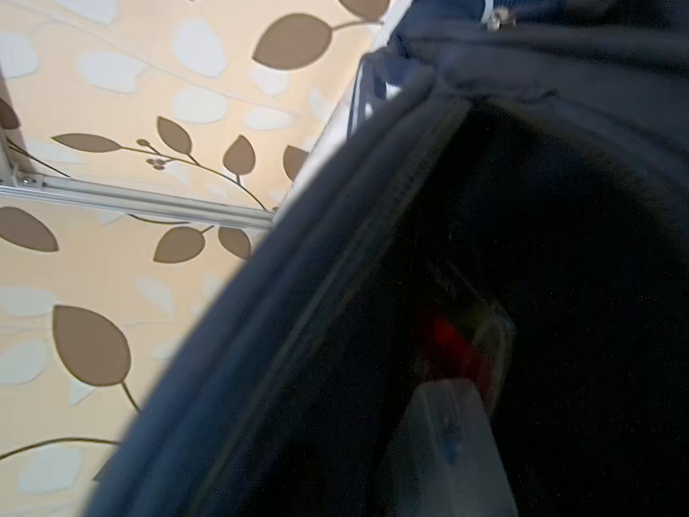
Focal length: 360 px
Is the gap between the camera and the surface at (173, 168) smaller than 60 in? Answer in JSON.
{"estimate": true}
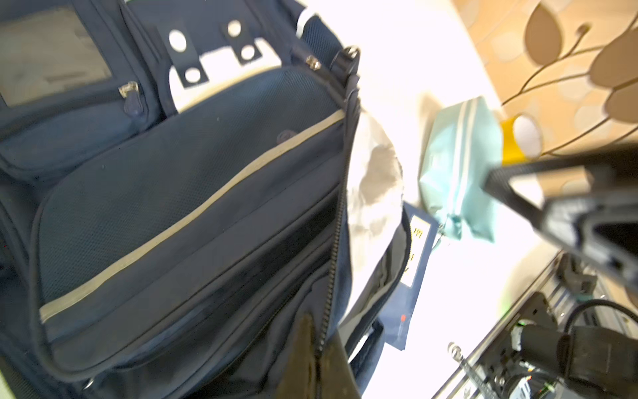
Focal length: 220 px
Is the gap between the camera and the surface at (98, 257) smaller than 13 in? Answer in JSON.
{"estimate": true}
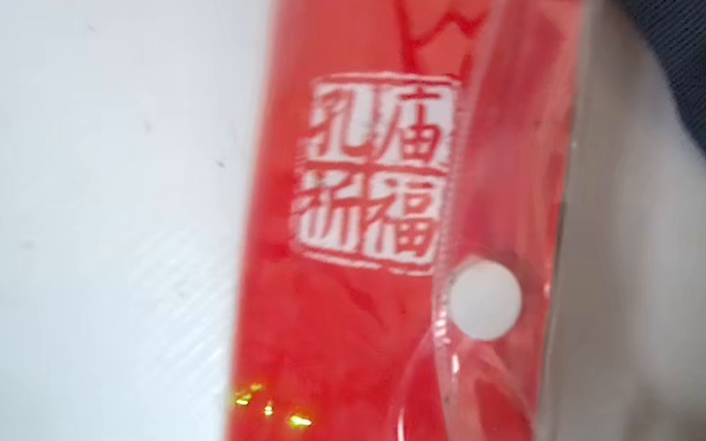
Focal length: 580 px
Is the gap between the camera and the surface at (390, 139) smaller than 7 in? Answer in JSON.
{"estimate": true}
